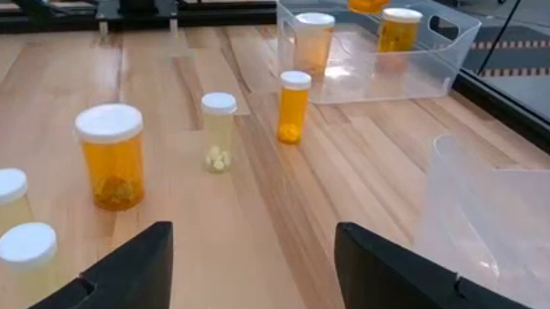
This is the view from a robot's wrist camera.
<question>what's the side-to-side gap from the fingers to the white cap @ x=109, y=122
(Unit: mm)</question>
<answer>Left: 87 millimeters.</answer>
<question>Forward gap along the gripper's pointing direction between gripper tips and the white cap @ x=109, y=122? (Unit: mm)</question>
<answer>About 194 millimeters.</answer>
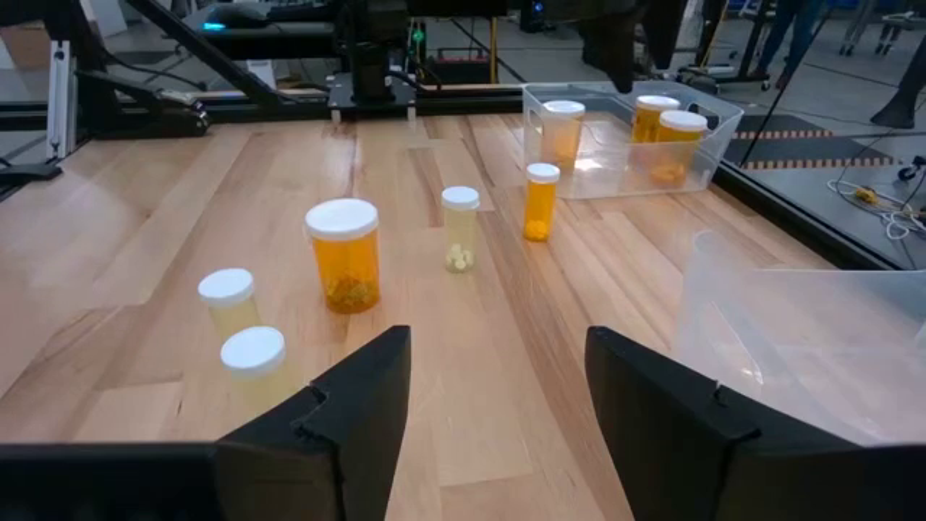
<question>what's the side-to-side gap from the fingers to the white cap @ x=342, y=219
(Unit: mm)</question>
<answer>Left: 87 millimeters.</answer>
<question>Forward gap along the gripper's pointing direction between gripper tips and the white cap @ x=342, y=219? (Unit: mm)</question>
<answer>About 193 millimeters.</answer>
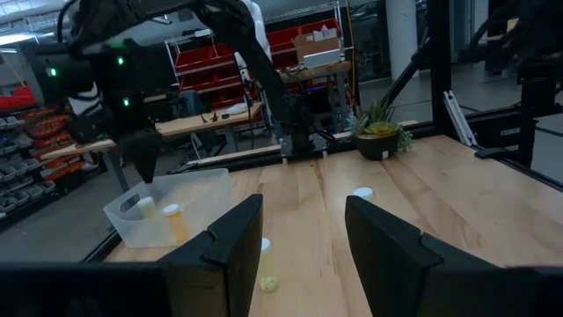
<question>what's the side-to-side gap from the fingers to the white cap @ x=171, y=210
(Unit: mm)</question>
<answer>Left: 196 millimeters.</answer>
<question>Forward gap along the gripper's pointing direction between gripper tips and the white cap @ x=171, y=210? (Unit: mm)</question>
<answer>About 313 millimeters.</answer>
